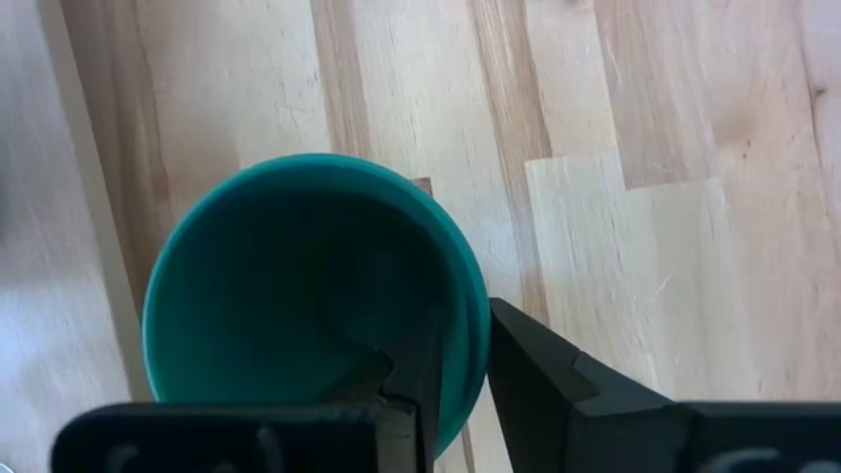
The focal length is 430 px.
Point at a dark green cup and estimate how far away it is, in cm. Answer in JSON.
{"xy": [317, 247], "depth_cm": 15.0}
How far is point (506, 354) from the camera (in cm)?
8.2
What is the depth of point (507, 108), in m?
0.194
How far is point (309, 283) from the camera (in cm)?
15.3
